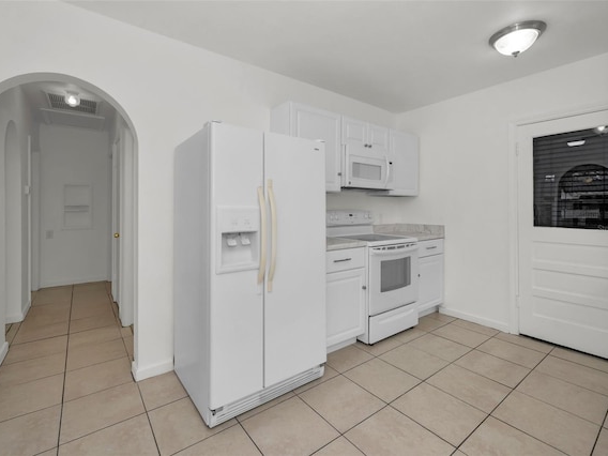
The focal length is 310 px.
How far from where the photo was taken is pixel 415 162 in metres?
3.79

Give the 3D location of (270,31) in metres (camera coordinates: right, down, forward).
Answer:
(-0.25, -1.43, 2.23)

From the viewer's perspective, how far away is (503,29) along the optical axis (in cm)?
223

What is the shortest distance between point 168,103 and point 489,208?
3194 mm

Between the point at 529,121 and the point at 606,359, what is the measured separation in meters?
2.15

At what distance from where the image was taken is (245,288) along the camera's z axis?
1.82 meters

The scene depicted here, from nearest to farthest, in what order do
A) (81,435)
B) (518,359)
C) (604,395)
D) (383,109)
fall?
(81,435), (604,395), (518,359), (383,109)

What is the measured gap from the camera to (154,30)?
2.19 m

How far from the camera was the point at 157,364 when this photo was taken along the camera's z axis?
2.26 m

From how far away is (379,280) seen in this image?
2818mm

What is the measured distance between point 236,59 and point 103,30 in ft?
3.21

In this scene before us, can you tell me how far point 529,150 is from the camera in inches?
118

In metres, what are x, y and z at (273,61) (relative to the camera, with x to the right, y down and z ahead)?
(-0.27, -1.45, 2.66)

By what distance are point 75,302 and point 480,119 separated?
5400 mm

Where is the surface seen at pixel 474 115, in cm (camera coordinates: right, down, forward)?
(182, -121, 336)

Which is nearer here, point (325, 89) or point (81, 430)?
point (81, 430)

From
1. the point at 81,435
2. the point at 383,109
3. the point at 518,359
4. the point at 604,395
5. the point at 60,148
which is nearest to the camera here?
the point at 81,435

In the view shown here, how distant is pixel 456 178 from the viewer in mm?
3524

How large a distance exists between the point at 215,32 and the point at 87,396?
105 inches

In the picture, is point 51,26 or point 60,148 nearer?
point 51,26

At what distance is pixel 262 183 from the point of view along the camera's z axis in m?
1.87

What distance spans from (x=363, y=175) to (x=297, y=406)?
220 cm
